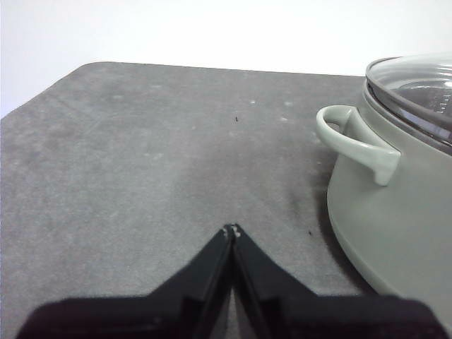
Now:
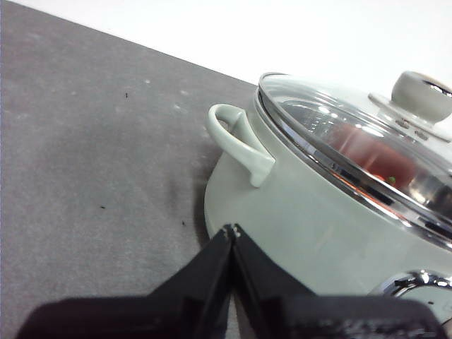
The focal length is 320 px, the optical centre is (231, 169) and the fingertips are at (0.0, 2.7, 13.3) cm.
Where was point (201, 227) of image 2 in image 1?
[329, 235]
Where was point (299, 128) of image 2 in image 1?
[423, 112]
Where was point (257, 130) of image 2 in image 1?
[373, 124]
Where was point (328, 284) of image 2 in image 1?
out of view
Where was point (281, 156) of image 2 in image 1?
[407, 147]
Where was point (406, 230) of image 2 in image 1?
out of view
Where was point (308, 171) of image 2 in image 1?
[444, 159]
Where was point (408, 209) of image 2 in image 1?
out of view
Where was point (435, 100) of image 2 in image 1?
out of view
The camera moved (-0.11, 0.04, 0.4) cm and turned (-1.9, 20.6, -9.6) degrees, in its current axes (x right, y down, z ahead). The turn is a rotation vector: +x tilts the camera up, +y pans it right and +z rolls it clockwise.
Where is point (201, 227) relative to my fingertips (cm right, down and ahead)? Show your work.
Same point in image 1: (329, 235)
Lens distortion: small
Corrected for the turn = (329, 235) rotated by (1.9, -20.6, 9.6) degrees = (200, 227)
Disparity in x = 200 - 201 = -1 px, too small to triangulate
Estimated depth: about 31.1 cm
Right of the camera = (x - centre x) * depth / focal length = (201 - 231) * 31.1 / 320 = -2.9 cm
Down from the camera = (y - centre y) * depth / focal length = (227 - 169) * 31.1 / 320 = 5.6 cm
From the fingertips = (right, down, depth) - fingertips = (-2.9, 5.6, 31.1) - (0.0, 2.7, 13.3) = (-2.9, 2.9, 17.8) cm
Would the fingertips close on that exact spot? no
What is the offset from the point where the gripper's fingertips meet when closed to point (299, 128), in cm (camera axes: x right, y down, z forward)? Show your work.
Same point in image 1: (423, 112)
Lens distortion: small
Corrected for the turn = (423, 112) rotated by (1.9, -20.6, 9.6) degrees = (297, 129)
Disparity in x = 297 - 299 = -2 px, too small to triangulate
Estimated depth: about 20.1 cm
Right of the camera = (x - centre x) * depth / focal length = (299 - 231) * 20.1 / 320 = 4.3 cm
Down from the camera = (y - centre y) * depth / focal length = (128 - 169) * 20.1 / 320 = -2.6 cm
From the fingertips = (right, down, depth) - fingertips = (4.3, -2.6, 20.1) - (0.0, 2.7, 13.3) = (4.3, -5.3, 6.8) cm
Would the fingertips close on that exact spot? no
